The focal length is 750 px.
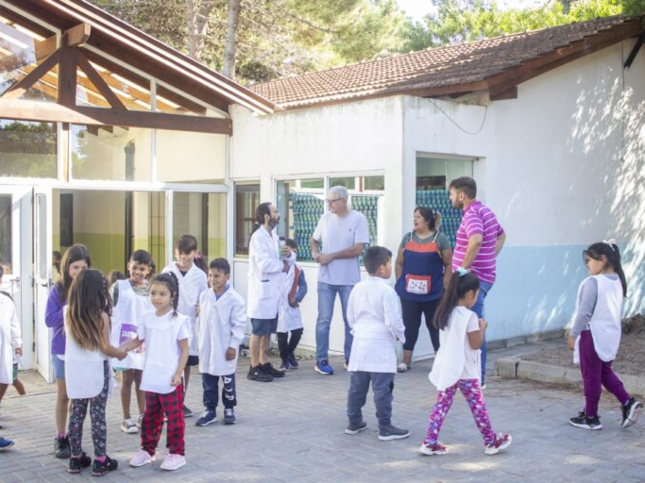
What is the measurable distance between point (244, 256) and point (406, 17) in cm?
2604

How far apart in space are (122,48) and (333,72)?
6487mm

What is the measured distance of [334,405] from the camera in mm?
7226

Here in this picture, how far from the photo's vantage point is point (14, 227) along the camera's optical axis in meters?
9.20

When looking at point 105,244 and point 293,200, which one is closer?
point 293,200

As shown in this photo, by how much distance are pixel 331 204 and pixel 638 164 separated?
21.6ft

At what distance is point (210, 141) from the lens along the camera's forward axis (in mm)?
11264

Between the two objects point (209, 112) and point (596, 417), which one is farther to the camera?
point (209, 112)

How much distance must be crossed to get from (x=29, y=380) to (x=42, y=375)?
166 millimetres

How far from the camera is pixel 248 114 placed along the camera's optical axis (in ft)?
35.8

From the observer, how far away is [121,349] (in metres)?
5.36

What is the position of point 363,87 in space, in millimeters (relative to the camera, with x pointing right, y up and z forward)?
(590, 2243, 10929)

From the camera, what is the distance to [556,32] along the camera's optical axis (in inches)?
491

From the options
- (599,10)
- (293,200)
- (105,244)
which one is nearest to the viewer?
(293,200)

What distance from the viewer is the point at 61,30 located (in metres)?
9.49

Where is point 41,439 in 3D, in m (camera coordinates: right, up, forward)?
(-2.33, -1.64, 6.29)

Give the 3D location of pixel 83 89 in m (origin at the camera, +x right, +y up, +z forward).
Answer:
(-3.09, 1.97, 9.79)

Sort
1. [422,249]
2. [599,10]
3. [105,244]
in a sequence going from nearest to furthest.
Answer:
[422,249], [105,244], [599,10]

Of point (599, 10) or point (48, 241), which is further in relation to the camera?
point (599, 10)

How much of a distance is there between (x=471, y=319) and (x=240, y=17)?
64.4ft

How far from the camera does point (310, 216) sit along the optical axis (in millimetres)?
10286

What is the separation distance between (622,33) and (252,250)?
717 cm

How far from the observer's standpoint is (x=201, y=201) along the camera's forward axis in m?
11.2
